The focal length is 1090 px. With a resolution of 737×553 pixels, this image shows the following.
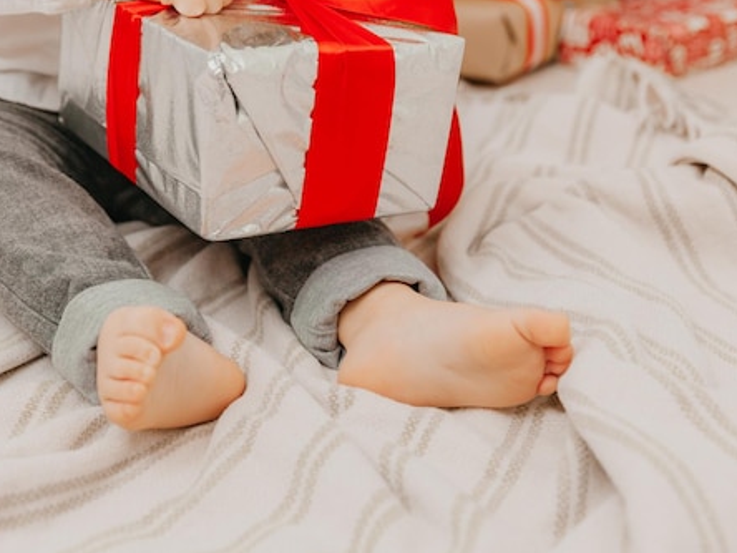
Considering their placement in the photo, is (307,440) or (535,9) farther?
(535,9)

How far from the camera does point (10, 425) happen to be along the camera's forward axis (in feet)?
2.02

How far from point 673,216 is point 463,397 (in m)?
0.27

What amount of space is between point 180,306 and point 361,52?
0.18 meters

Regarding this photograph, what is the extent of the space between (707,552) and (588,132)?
0.59 meters

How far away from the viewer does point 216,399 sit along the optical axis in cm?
61

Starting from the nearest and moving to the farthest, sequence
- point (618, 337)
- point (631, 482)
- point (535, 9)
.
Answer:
point (631, 482) → point (618, 337) → point (535, 9)

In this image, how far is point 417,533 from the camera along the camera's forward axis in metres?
0.54

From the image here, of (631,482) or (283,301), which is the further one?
(283,301)

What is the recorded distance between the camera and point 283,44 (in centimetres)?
62

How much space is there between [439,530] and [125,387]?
173 millimetres

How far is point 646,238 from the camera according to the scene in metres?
0.80

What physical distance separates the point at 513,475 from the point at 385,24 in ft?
0.96

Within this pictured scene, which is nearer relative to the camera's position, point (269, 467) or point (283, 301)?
point (269, 467)

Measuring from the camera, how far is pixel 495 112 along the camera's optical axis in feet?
3.62

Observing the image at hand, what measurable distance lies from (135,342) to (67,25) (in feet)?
1.00

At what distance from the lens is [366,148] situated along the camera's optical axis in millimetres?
656

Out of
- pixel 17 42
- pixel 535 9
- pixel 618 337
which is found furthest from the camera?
pixel 535 9

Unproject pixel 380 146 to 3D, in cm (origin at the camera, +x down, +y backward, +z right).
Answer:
(-8, -66, 1)

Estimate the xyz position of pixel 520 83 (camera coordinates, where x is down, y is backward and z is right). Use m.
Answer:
(-0.23, -1.30, 0.18)

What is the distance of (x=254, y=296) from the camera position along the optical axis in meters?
0.75

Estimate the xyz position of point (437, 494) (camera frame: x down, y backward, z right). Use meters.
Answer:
(0.11, -0.54, 0.03)

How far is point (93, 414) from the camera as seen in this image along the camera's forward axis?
0.61m
